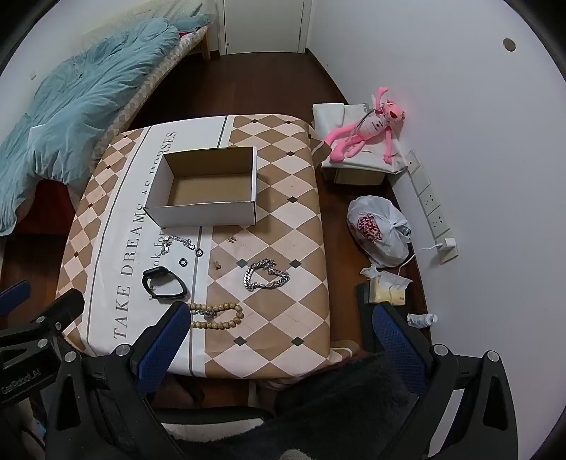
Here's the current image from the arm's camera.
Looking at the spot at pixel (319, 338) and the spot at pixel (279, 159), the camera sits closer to the spot at pixel (319, 338).
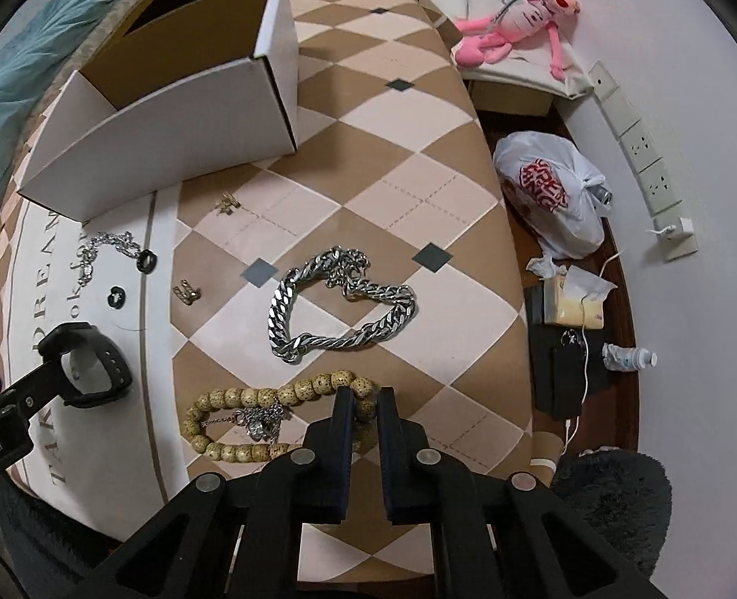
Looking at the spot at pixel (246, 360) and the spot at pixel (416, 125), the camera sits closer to the spot at pixel (246, 360).
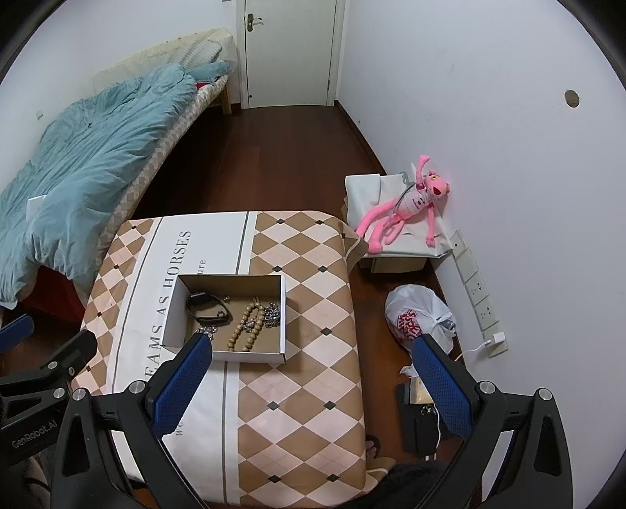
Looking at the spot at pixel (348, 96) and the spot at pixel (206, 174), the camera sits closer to the spot at pixel (206, 174).
